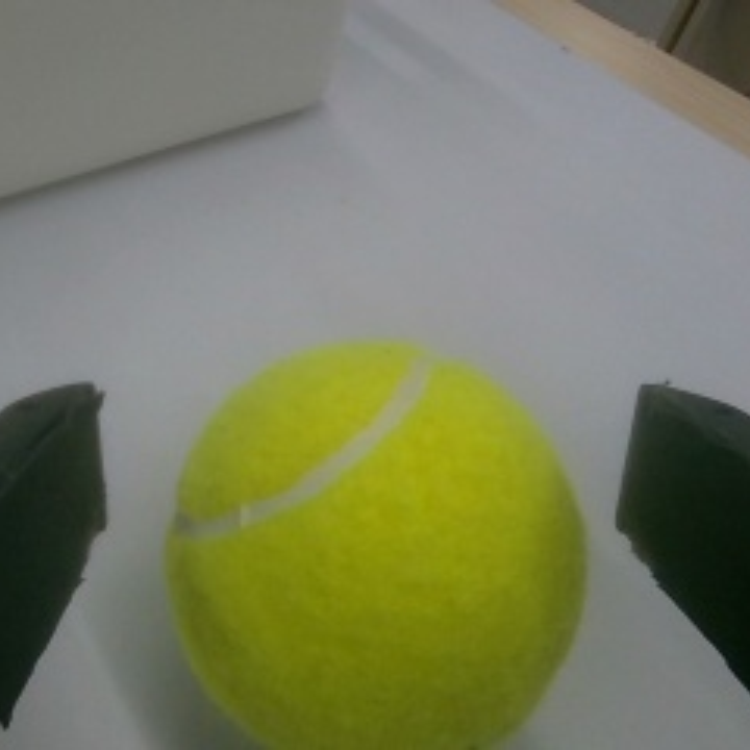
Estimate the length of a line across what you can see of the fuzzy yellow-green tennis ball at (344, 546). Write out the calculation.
Actual span ~ 5.9 cm
Opposite edges: (167, 546), (582, 546)
Span in pixels = 582 - 167 = 415 px
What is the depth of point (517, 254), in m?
0.21
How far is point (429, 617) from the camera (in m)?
0.08
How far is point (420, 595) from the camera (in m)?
0.08
